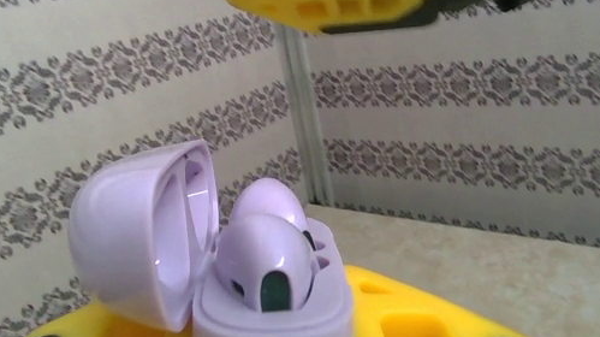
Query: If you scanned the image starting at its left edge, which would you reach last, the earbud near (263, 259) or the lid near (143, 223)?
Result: the earbud
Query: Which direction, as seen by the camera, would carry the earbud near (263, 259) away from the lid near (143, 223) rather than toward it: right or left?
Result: right
